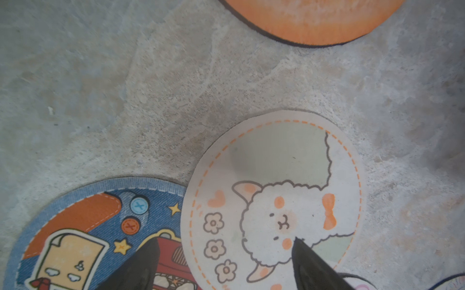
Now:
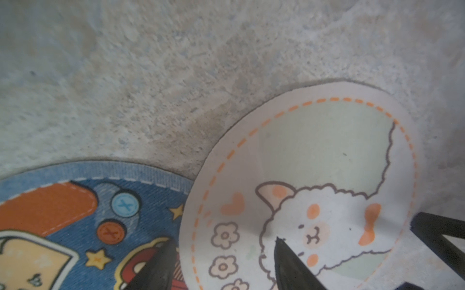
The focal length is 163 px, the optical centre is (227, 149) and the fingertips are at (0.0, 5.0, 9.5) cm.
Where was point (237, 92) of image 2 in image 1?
[209, 124]
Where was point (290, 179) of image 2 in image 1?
[257, 179]
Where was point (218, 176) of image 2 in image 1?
[204, 179]
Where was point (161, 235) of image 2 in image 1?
[164, 227]
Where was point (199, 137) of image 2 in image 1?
[188, 155]
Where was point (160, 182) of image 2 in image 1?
[161, 188]
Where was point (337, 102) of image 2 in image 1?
[280, 123]
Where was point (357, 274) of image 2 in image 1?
[330, 256]
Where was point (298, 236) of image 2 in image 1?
[271, 222]
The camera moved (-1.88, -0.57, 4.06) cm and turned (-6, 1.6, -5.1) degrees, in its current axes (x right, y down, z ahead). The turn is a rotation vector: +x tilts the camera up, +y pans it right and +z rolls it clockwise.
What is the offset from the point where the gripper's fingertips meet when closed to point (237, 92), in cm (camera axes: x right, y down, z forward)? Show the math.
In image 1: (209, 124)
Lens distortion: small
Without the rotation = (209, 124) rotated by (6, -1.6, 5.1) degrees = (207, 104)
Disparity in x = 207 - 237 = -30 px
Pixels from centre = 207 - 227 = -20 px
Depth = (focal length * move right - pixels from centre * move ahead) / disparity = (163 * (-1.88) - (-20) * 4.06) / (-30) = (-306.44 - (-81.2)) / (-30) = -225.24 / (-30) = 7.5 cm
Right of the camera = (x - centre x) * depth / focal length = (237 - 227) * 7.5 / 163 = 0.5 cm
Down from the camera = (y - centre y) * depth / focal length = (92 - 149) * 7.5 / 163 = -2.6 cm
From the fingertips = (right, down, depth) - fingertips = (0.5, -2.6, 7.5) - (0.0, 5.0, 9.5) = (0.5, -7.6, -2.0) cm
Would the fingertips close on that exact spot? no
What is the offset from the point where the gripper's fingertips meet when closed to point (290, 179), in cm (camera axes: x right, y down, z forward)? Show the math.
In image 1: (257, 179)
Lens distortion: small
Without the rotation = (257, 179) rotated by (6, -1.6, 5.1) degrees = (250, 164)
Disparity in x = 250 - 290 = -40 px
Pixels from centre = 250 - 227 = 23 px
Depth = (focal length * move right - pixels from centre * move ahead) / disparity = (163 * (-1.88) - 23 * 4.06) / (-40) = (-306.44 - 93.38) / (-40) = -399.82 / (-40) = 10.0 cm
Right of the camera = (x - centre x) * depth / focal length = (290 - 227) * 10.0 / 163 = 3.9 cm
Down from the camera = (y - centre y) * depth / focal length = (179 - 149) * 10.0 / 163 = 1.8 cm
From the fingertips = (right, down, depth) - fingertips = (3.9, 1.8, 10.0) - (0.0, 5.0, 9.5) = (3.9, -3.2, 0.5) cm
Would the fingertips close on that exact spot? no
